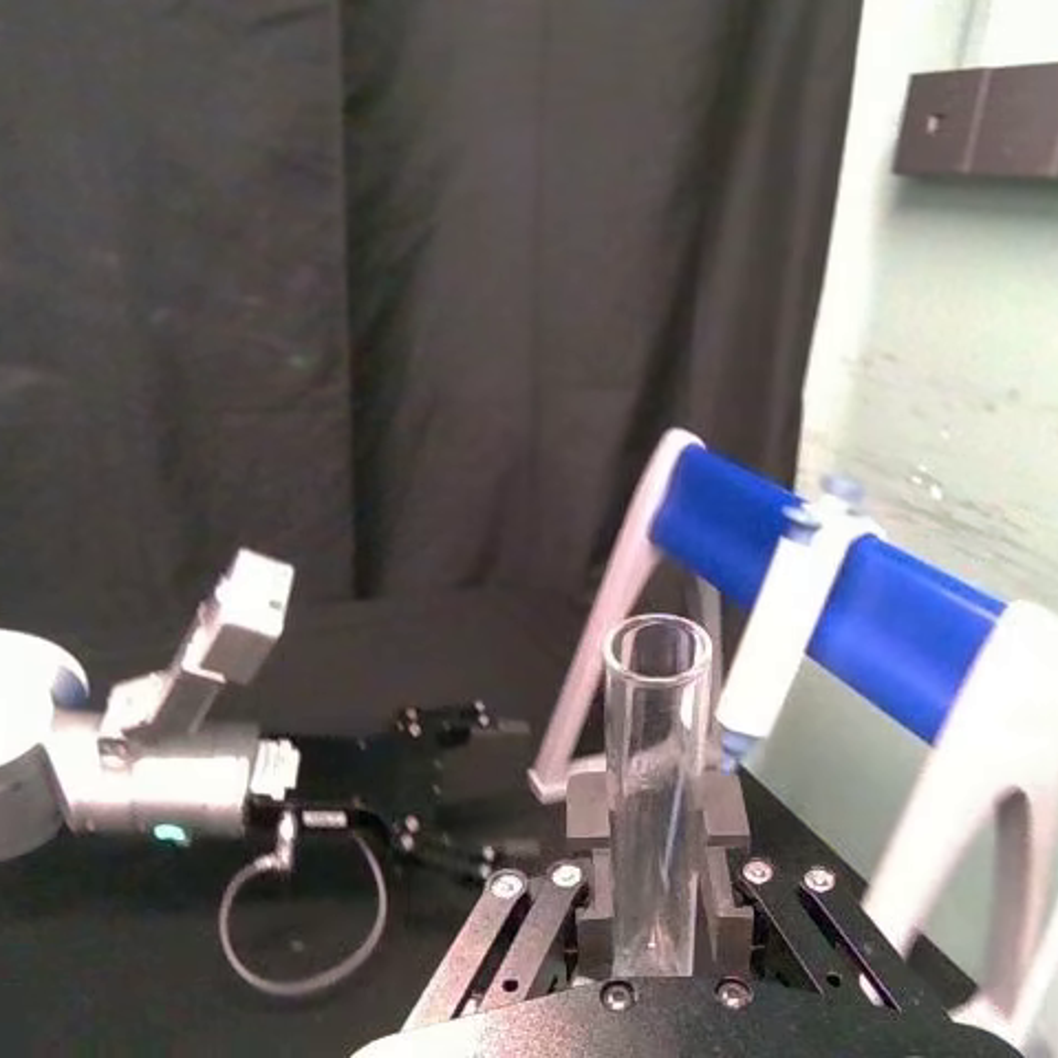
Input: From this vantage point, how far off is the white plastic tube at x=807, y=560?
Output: About 421 mm.
